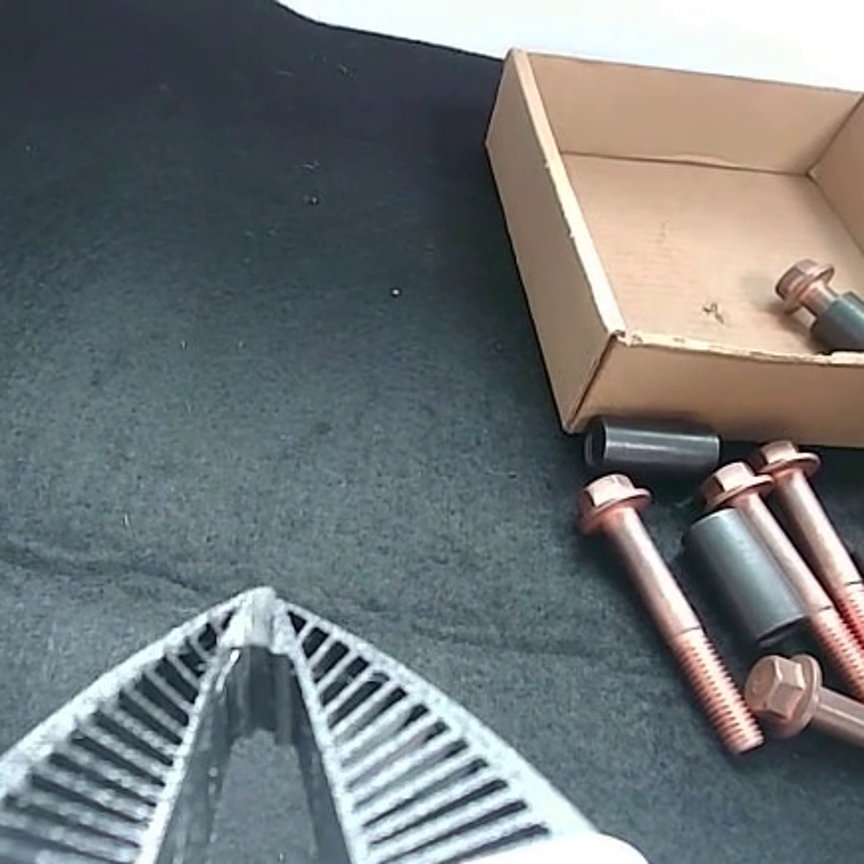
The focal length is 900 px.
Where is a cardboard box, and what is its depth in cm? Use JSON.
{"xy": [755, 392], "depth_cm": 25.3}
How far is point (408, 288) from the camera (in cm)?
29.3
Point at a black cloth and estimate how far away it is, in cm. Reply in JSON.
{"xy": [22, 300], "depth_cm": 26.5}
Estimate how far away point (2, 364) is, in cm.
24.9
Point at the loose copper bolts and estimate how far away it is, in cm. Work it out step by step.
Pixel: (672, 610)
Edge pixels: (594, 483), (762, 741)
Size in pixels = √((762 − 594)² + (741 − 483)²) = 308 px
True size ≈ 7.0 cm
Distance from the camera = focal length × true size ÷ size in pixels = 900 × 7.0 ÷ 308 = 20.5 cm
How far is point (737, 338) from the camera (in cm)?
29.6
